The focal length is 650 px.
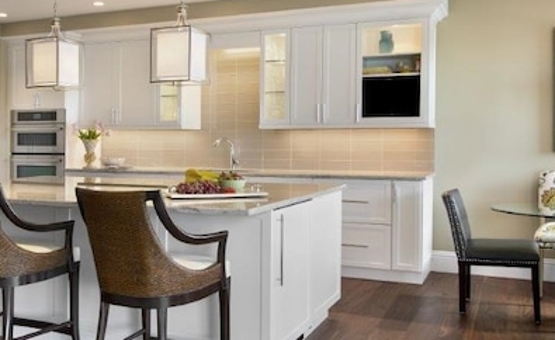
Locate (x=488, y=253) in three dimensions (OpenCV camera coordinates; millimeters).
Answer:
(1371, 547, 4327)

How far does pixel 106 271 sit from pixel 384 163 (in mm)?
3749

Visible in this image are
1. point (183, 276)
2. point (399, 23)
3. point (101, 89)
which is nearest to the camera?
point (183, 276)

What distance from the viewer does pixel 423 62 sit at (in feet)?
18.0

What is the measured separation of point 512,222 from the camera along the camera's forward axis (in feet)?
19.0

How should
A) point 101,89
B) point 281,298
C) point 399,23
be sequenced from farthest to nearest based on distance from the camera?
point 101,89 → point 399,23 → point 281,298

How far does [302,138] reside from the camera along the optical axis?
20.5 ft

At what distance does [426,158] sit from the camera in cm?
587

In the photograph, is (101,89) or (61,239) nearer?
(61,239)

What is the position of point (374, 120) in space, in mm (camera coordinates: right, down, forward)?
(825, -425, 5655)

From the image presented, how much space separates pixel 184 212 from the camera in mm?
2972

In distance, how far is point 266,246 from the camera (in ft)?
10.1

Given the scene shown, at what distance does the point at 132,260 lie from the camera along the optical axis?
2.61m

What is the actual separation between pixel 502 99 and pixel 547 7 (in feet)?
2.69

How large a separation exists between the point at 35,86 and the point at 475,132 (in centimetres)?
370

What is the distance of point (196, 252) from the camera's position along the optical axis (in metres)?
3.15

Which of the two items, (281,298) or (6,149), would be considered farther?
(6,149)

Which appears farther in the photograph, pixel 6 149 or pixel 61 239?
pixel 6 149

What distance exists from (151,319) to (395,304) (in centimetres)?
210

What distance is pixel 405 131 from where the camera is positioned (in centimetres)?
594

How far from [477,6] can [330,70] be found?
138 centimetres

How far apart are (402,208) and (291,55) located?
1683 mm

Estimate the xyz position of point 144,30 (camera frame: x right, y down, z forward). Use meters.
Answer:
(-1.32, -1.38, 6.44)
